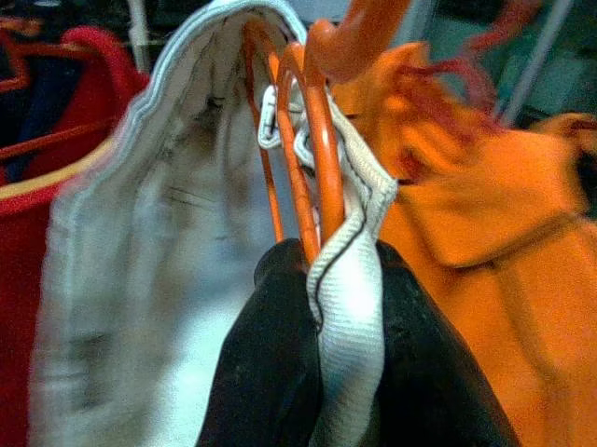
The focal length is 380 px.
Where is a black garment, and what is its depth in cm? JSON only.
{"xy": [266, 390], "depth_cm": 5.5}
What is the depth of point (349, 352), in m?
0.060
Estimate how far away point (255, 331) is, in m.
0.062
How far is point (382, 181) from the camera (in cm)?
6.8
